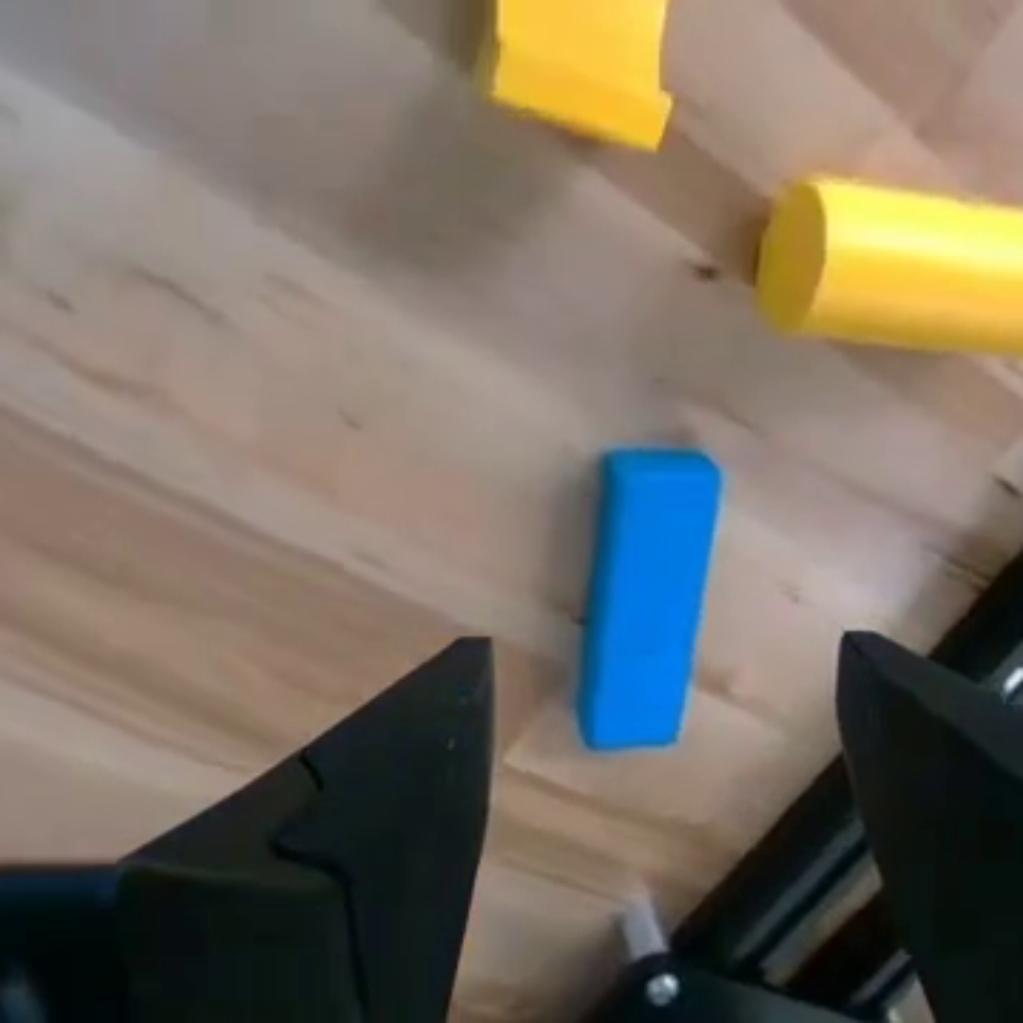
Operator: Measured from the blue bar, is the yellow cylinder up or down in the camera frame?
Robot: Up
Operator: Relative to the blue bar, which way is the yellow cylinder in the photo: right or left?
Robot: Right
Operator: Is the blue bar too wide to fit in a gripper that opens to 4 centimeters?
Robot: No
